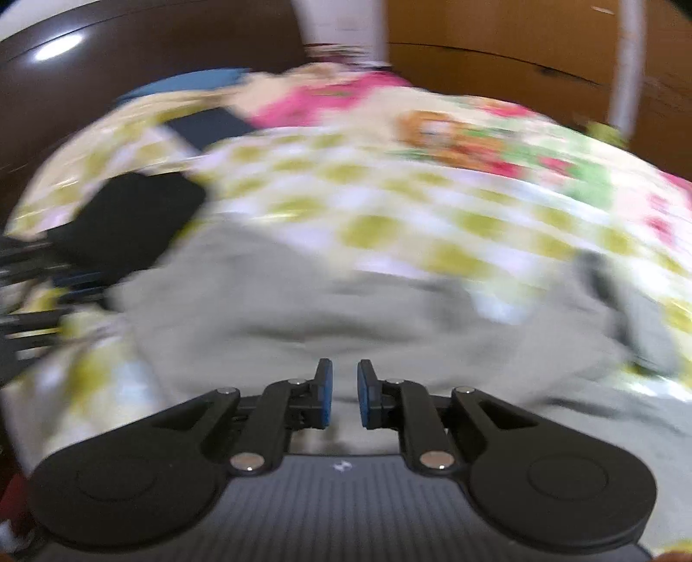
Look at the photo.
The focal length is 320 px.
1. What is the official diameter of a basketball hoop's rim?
18 inches (about 46 cm)
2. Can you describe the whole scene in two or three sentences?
A black two-jawed gripper points over a bed with a yellow-and-white checked cover, where a crumpled grey cloth or garment is spread out. Colourful patterned bedding lies further back, and there is a dark, shiny curved panel at the upper left and brown wooden furniture behind. Another dark device partly shows at the left edge.
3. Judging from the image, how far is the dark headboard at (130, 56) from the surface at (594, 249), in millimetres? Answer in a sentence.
The estimated distance from the surface at (594, 249) to the dark headboard at (130, 56) is 1207 mm.
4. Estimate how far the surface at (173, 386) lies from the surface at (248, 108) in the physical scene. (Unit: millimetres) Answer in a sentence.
A straight line from the surface at (248, 108) to the surface at (173, 386) would be 825 mm long.
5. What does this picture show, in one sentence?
It shows a black gripper in front of a crumpled grey cloth or garment lying on a bed with checked and brightly patterned bedding.
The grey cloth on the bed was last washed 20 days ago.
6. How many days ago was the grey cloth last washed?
The grey cloth was last washed 20 days ago.
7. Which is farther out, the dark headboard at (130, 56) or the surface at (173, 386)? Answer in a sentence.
Between the dark headboard at (130, 56) and the surface at (173, 386), the one lying at greater depth is the dark headboard at (130, 56).
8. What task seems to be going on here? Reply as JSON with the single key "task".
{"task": "handling or tidying a grey garment or cloth on a bed"}
